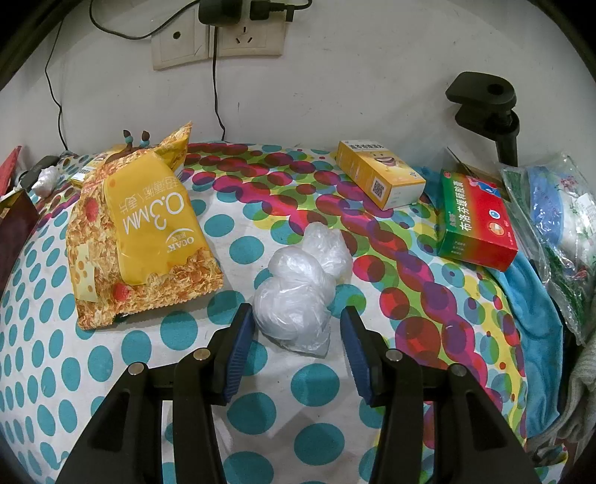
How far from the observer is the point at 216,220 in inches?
6.80

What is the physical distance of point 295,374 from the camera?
107 millimetres

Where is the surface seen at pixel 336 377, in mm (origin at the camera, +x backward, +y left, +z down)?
(-107, -18, 66)

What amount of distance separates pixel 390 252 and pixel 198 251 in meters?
0.132

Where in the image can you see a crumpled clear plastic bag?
(301, 286)

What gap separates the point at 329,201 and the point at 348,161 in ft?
0.193

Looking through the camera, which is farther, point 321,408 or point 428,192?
point 428,192

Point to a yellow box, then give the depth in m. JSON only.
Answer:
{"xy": [380, 176], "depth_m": 0.186}

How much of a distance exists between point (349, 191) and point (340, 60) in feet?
0.490

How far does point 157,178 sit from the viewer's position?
11.0 cm

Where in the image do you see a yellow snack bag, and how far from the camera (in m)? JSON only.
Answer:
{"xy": [141, 230], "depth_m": 0.109}

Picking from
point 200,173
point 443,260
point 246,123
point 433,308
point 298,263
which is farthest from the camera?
point 246,123

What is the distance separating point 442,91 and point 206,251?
0.292 m

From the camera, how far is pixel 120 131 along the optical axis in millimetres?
243

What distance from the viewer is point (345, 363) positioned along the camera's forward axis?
11.3cm

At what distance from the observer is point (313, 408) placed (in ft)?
0.316

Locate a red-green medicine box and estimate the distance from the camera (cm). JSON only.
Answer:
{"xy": [476, 223], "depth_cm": 15.0}

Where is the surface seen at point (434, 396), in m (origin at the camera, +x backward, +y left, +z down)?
(-0.060, -0.047, 0.051)

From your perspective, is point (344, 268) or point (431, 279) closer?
point (344, 268)

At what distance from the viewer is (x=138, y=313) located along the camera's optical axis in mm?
116

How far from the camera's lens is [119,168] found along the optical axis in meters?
0.134
